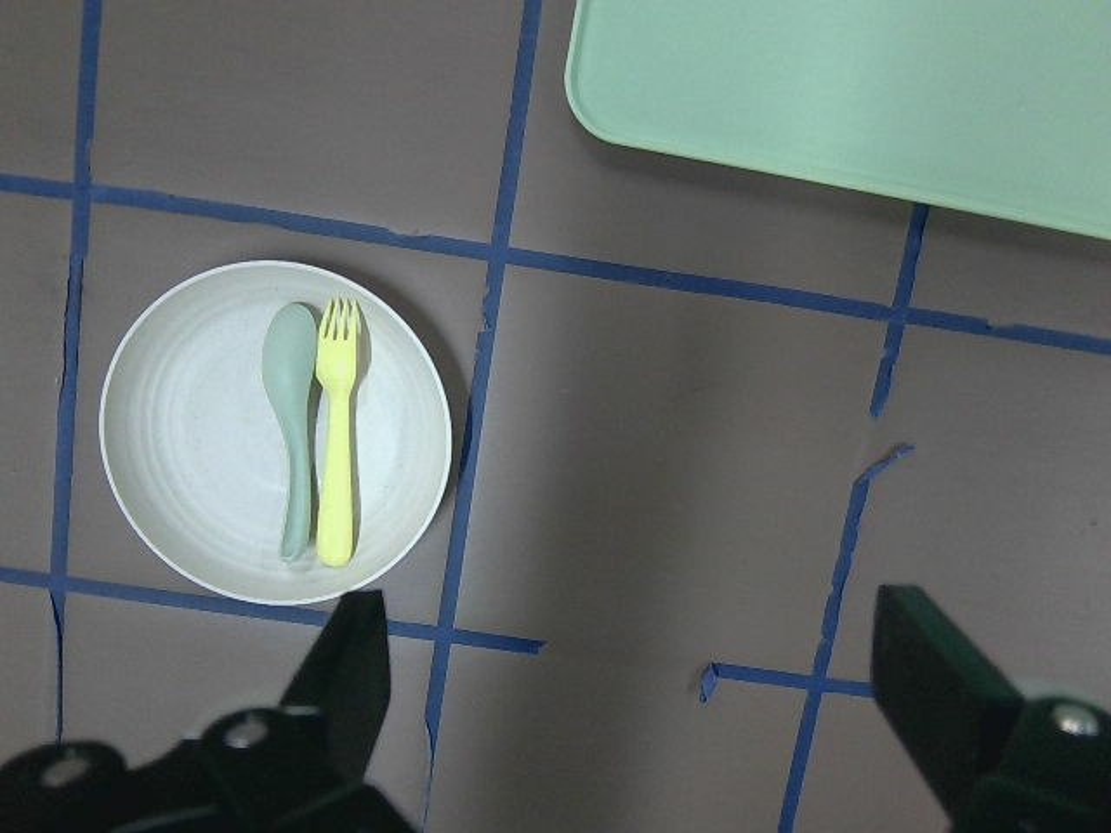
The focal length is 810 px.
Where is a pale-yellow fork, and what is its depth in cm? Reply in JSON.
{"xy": [335, 434], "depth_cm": 47.1}
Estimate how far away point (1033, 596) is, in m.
0.52
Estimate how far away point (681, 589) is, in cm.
51.0
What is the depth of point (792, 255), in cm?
47.6
